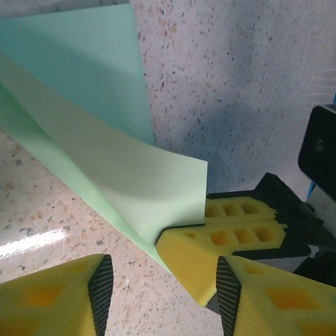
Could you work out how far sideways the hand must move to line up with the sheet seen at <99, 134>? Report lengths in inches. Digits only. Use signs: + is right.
-1.0

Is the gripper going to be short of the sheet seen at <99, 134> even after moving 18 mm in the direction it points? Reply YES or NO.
YES

